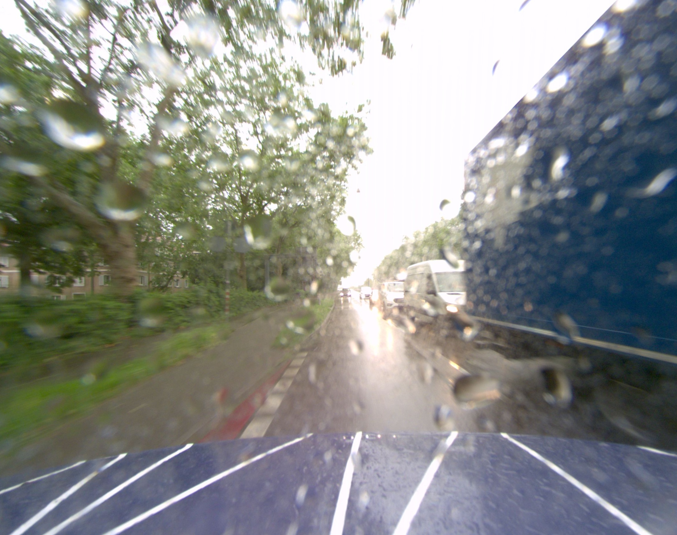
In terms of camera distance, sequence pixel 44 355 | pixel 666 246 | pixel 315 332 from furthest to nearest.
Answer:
pixel 315 332 > pixel 44 355 > pixel 666 246

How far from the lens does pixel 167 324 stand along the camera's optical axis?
10514 millimetres

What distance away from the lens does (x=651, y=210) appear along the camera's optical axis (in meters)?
1.92

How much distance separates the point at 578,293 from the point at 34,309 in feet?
30.6

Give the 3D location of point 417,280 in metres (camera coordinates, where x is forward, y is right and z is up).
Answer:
(11.16, 3.24, -0.56)

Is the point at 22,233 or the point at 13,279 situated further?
the point at 13,279

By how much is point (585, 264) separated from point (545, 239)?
0.59 metres

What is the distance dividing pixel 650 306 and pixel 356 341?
735 cm

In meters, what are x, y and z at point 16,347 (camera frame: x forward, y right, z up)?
(5.77, -6.08, -1.56)

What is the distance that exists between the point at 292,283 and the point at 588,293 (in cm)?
3210

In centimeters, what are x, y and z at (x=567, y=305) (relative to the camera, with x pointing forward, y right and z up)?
(268, 234, -38)

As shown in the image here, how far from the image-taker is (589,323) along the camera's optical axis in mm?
2403

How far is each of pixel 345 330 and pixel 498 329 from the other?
25.1 ft

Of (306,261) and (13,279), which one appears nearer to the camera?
(306,261)

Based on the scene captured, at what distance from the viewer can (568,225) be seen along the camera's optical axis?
105 inches

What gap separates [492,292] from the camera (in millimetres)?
4049

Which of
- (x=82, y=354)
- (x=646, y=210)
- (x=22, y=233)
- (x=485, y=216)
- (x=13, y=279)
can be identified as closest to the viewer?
(x=646, y=210)

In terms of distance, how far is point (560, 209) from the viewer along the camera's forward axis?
281 centimetres

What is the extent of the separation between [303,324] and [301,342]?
2.65m

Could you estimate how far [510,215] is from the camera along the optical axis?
12.1 feet

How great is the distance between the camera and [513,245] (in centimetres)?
359

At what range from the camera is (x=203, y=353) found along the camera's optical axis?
7402 mm
